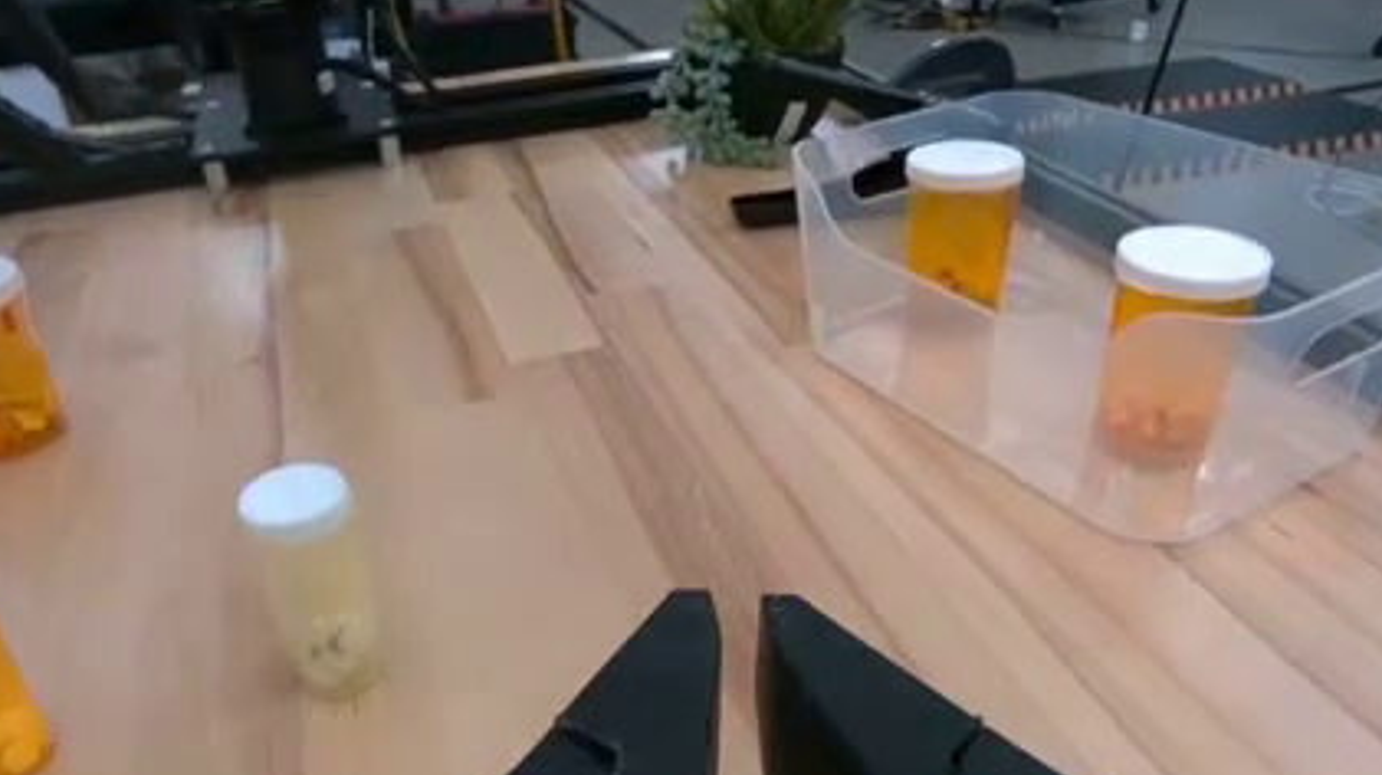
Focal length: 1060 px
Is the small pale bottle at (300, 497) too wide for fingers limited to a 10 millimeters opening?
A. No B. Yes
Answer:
B
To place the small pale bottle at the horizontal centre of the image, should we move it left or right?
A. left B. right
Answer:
B
